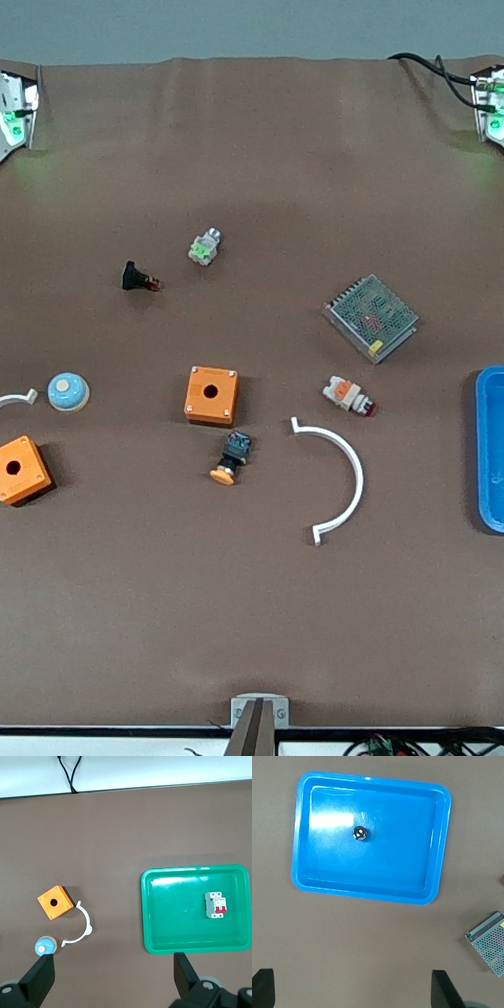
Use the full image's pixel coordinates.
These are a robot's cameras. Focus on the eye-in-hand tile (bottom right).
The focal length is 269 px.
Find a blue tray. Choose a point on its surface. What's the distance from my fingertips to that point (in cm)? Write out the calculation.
Where the fingertips would meet: at (352, 985), depth ≈ 16.4 cm
Blue tray: at (304, 847), depth ≈ 61.5 cm
Ahead = object depth − fingertip depth = 61.5 − 16.4 = 45.1 cm
Right of the fingertips ≈ -14.0 cm
Down from the fingertips ≈ -14.6 cm
Distance = √(ahead² + right² + down²) = √(45.1² + (-14.0)² + (-14.6)²) = 49.4 cm
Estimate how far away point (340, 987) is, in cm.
67.7
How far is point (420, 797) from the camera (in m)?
0.60
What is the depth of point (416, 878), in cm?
62.5
